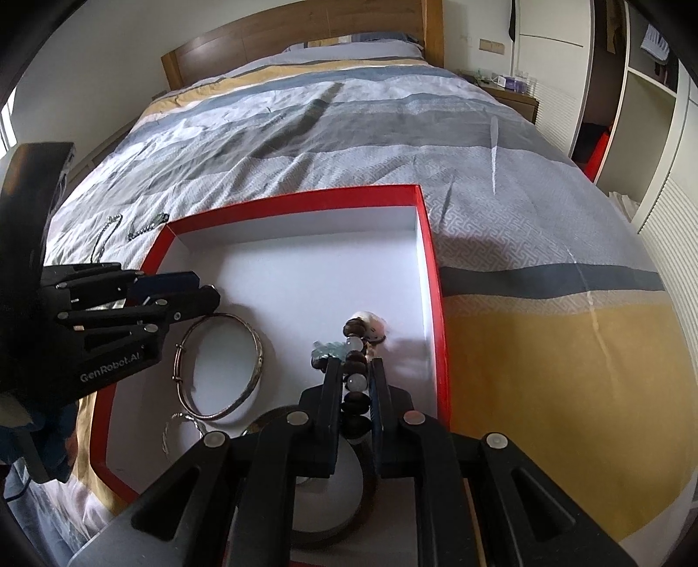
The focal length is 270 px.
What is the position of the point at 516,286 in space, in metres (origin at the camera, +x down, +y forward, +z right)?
(-0.007, 0.149, 0.102)

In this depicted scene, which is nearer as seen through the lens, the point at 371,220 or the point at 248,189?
the point at 371,220

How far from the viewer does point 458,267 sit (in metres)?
0.163

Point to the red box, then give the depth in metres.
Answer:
(432, 262), 0.122 metres

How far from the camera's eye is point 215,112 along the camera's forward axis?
0.616 meters

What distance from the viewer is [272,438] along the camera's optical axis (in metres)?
0.066

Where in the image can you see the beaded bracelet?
[354,349]

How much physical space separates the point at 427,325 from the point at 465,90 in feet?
2.032

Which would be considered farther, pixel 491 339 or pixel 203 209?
pixel 203 209

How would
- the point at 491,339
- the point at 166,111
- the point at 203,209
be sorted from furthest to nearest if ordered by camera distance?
1. the point at 166,111
2. the point at 203,209
3. the point at 491,339

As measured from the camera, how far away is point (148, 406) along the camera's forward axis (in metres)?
0.136

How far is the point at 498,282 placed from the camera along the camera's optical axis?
15.2cm

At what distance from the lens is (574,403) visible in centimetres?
10.3

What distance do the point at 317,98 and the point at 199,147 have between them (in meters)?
0.253

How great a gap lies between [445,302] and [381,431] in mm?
96

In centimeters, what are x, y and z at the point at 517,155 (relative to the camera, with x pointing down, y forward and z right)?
(-16.6, 23.9, 18.9)

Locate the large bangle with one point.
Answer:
[220, 367]

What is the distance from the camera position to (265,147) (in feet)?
0.975

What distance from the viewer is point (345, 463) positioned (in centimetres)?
11.3

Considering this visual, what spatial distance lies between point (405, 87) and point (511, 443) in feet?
2.212
